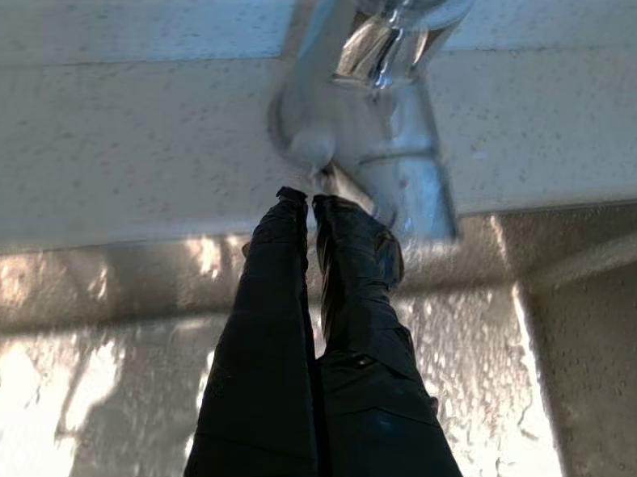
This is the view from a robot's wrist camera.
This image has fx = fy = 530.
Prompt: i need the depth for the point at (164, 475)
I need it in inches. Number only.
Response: 15.4

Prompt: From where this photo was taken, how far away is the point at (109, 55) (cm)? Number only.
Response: 23.8

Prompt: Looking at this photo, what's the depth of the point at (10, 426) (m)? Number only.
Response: 0.367

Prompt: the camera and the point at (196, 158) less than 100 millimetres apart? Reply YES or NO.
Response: NO

